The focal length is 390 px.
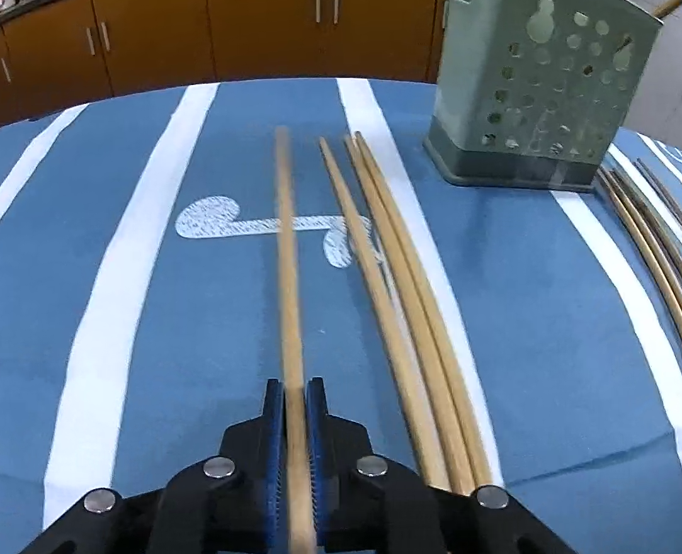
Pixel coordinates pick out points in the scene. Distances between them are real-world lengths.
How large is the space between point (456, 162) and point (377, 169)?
4.8cm

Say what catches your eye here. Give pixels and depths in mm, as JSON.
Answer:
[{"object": "table", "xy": [13, 294], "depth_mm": 144}, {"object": "pale wooden chopstick", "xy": [288, 237], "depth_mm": 180}, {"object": "green perforated holder", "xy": [541, 93], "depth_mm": 181}]

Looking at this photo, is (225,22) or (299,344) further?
(225,22)

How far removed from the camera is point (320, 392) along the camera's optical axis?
110mm

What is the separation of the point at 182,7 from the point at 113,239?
120.0 cm

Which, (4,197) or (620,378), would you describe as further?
(4,197)

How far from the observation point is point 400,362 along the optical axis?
0.450 ft

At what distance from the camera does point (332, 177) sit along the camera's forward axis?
0.212m

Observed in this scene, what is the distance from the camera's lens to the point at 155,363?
0.131 m

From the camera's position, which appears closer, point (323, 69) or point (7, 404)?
point (7, 404)

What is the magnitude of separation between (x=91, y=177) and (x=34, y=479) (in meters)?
0.189

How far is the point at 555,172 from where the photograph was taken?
226mm

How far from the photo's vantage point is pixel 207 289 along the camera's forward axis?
157 millimetres

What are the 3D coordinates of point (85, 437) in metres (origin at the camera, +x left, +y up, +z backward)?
(0.089, -0.057, -0.107)

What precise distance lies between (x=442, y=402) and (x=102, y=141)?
0.918 ft

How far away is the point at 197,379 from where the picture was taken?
0.425 ft

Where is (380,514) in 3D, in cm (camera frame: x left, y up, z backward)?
(-0.9, -4.6, -6.7)

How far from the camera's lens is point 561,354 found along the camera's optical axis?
0.149 m
